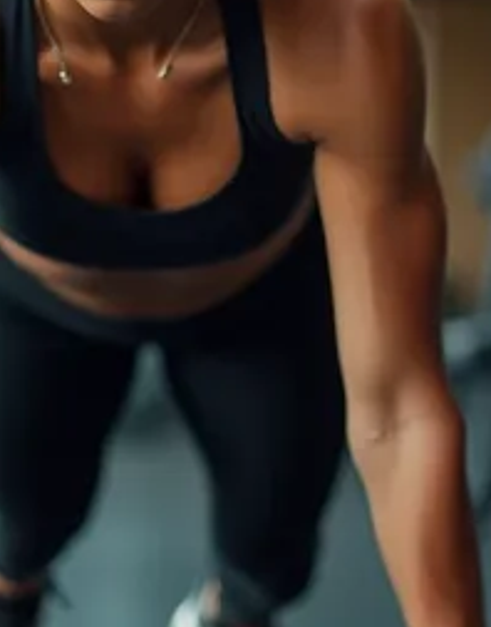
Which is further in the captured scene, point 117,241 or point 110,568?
point 110,568

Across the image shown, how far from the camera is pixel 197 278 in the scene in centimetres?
181

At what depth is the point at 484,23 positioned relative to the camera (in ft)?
50.8

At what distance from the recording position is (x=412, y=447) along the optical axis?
166cm

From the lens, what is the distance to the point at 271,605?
2111 millimetres

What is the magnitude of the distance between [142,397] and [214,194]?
5646 millimetres

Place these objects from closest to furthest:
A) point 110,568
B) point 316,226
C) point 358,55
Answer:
point 358,55
point 316,226
point 110,568

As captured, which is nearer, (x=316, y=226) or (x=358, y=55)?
(x=358, y=55)

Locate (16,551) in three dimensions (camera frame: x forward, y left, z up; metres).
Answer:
(2.09, 0.23, -0.24)

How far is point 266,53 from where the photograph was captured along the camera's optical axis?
162 centimetres

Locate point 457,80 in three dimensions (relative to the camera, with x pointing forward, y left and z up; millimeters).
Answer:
(15379, -1568, 1722)

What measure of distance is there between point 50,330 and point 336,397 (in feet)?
0.90

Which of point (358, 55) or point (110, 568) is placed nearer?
point (358, 55)

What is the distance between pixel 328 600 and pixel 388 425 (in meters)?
1.67

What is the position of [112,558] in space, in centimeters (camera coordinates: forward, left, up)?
(375, 24, -44)

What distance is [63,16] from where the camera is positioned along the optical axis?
163 cm

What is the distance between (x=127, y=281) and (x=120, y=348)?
0.64 ft

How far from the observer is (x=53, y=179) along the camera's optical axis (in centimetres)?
171

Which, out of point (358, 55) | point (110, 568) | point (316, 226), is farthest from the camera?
point (110, 568)

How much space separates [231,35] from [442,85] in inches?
548

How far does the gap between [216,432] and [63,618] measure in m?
1.11

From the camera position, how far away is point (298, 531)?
203cm

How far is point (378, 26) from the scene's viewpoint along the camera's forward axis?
5.24 ft
